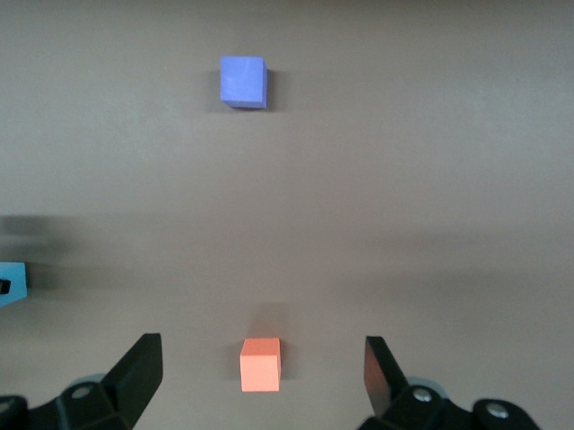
Let me know the depth of the point at (247,317).
60.2 cm

Let me know the depth of the point at (482,232).
57.1 cm

Let me know the depth of the point at (358,207).
57.0 cm

Let me know the depth of the point at (204,208).
57.5 cm

Let me know the depth of the point at (84,302).
60.4 cm

Let me know the depth of the point at (119,412).
11.6 cm

